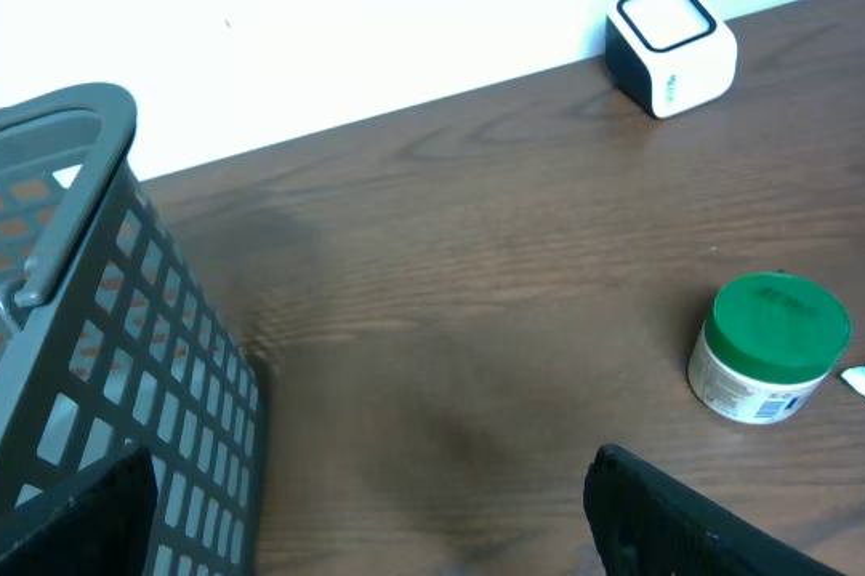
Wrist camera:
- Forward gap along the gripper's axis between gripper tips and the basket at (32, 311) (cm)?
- Approximately 9.5 centimetres
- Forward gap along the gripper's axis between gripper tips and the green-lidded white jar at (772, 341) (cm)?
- Approximately 18.0 centimetres
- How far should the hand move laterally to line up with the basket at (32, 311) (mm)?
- Left by 121 millimetres
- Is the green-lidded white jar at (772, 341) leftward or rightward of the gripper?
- Right
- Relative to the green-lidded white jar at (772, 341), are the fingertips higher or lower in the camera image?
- Lower
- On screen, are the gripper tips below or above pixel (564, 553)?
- Above
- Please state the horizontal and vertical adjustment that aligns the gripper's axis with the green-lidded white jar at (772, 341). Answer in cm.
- Right by 23.3 centimetres; down by 8.4 centimetres
